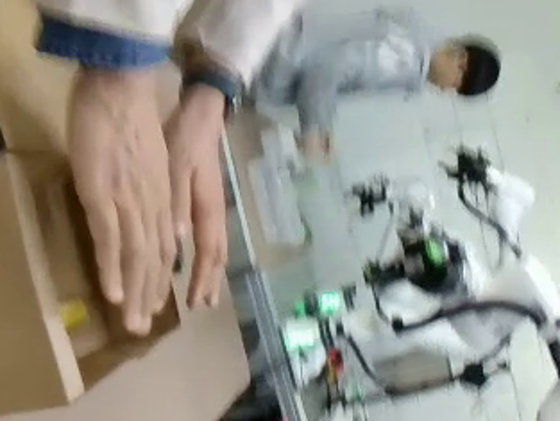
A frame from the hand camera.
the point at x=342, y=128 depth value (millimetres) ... 3364
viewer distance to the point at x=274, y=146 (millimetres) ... 2346
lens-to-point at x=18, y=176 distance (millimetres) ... 436
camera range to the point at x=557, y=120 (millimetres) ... 3196
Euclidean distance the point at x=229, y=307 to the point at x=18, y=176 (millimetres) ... 696
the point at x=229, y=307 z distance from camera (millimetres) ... 1098
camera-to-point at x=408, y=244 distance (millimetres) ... 951
